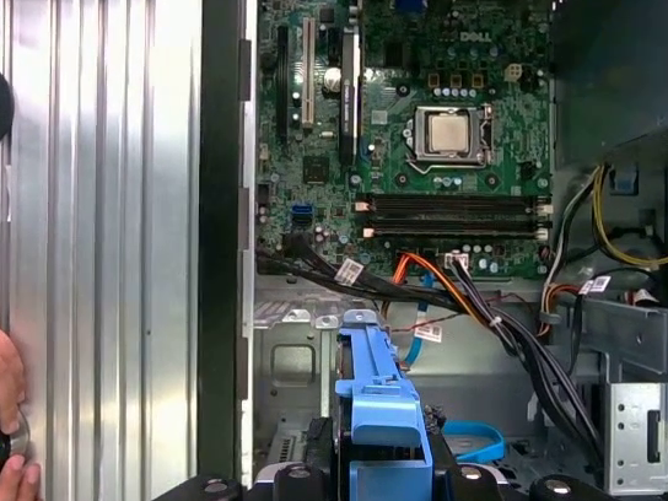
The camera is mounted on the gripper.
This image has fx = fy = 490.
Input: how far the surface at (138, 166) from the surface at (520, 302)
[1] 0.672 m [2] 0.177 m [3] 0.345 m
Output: 3
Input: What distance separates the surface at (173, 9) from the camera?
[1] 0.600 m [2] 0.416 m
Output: 2
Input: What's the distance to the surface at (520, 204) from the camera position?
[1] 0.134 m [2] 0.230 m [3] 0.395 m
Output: 3
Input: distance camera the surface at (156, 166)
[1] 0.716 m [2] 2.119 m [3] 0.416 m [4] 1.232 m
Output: 3
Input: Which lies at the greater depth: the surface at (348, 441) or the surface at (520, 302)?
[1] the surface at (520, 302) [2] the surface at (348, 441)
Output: 1
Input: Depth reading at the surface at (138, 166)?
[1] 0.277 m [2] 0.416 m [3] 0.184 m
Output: 2
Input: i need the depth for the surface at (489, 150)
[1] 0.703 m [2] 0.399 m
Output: 2
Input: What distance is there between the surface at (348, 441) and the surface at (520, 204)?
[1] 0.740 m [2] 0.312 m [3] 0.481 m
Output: 2
